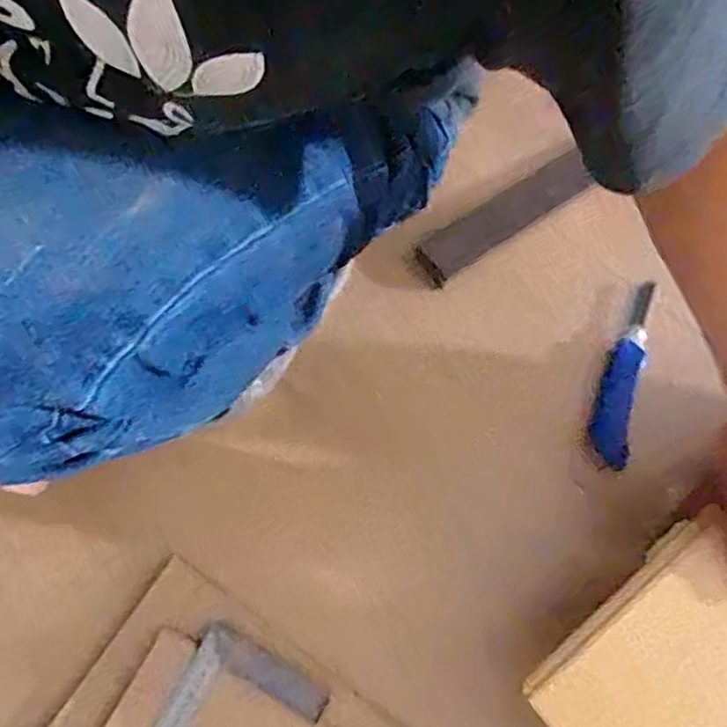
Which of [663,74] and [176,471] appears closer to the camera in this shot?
[663,74]

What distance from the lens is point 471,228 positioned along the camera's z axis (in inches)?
26.65

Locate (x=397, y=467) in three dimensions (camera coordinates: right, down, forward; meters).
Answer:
(0.035, 0.107, 0.672)

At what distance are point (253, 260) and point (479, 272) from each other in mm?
407

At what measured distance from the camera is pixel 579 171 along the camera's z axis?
0.61 metres

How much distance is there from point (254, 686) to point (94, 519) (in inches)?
8.87

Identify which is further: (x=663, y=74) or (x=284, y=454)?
(x=284, y=454)

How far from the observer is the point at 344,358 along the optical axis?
2.290 ft

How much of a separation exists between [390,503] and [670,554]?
10.28 inches

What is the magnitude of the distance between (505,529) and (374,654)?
0.17 metres

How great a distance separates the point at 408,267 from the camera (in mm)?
703

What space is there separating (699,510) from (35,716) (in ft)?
2.00

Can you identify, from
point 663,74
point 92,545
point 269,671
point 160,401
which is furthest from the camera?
point 92,545

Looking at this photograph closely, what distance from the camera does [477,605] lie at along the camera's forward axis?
2.027ft

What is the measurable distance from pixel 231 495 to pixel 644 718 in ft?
1.38

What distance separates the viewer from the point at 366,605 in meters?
0.62

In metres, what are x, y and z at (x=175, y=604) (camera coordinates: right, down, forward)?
(-0.172, 0.221, 0.599)

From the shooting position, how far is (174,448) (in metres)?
0.65

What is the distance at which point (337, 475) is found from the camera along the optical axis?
666mm

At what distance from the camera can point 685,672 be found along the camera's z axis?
0.55 metres

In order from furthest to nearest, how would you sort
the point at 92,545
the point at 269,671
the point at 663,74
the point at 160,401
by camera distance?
the point at 92,545 > the point at 269,671 > the point at 160,401 > the point at 663,74

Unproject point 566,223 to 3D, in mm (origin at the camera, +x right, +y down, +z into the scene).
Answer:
(217, -149, 697)
